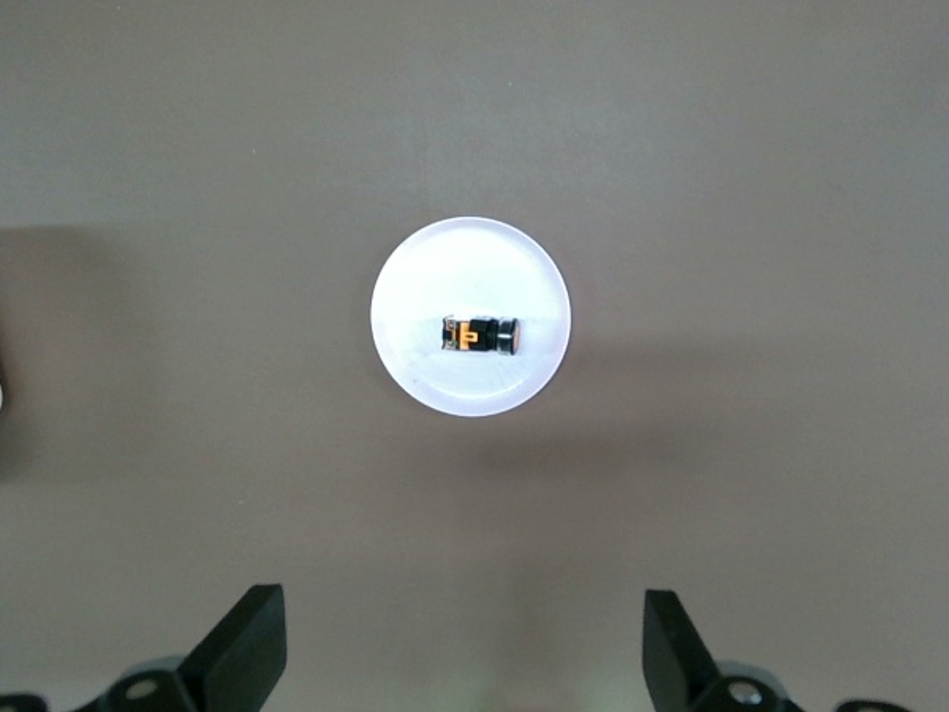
Euclidean distance to the switch from fingertips: 40 cm
